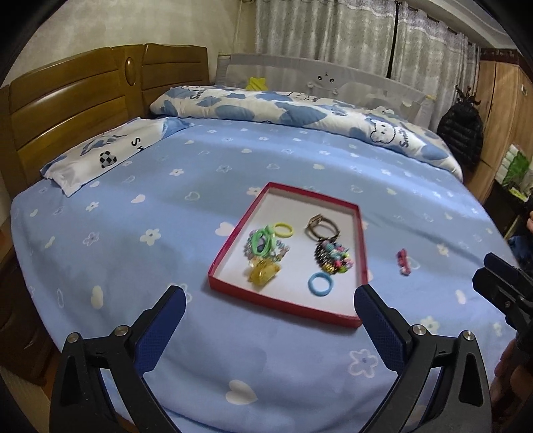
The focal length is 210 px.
Turning the photo upside down by spinning it 180 degrees, on which side would the pillow at column 107, row 153 appear, left or right? Right
Reading the image from right to left, which do you come to first, the pink clip at column 403, row 261 or the watch? The pink clip
Is there more horizontal room between the pillow at column 107, row 153 and the right edge of the photo than between it and the left edge? Yes
Nudging the pink clip at column 403, row 261 so it sits further from the image's vertical centre line means moving it which way, left or right? Right
